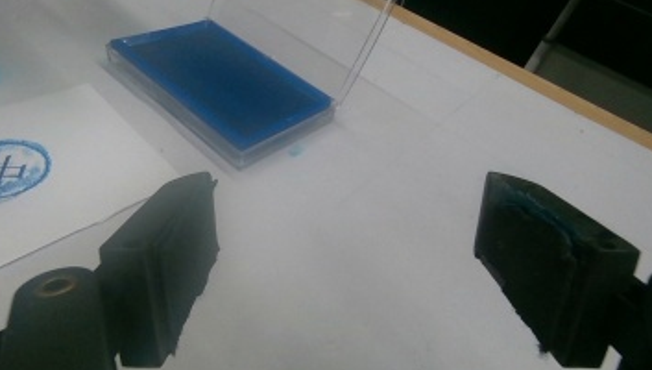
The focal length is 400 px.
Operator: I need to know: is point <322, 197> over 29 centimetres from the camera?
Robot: No
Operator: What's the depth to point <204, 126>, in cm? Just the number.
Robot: 23.2
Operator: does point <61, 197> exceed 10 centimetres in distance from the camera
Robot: Yes
